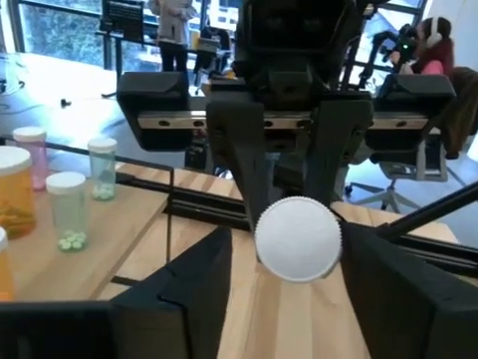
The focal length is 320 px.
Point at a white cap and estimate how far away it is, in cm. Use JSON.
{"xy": [298, 237], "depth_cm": 10.2}
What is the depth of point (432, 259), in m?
0.570
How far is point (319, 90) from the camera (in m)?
0.181
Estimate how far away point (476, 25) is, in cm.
363.0
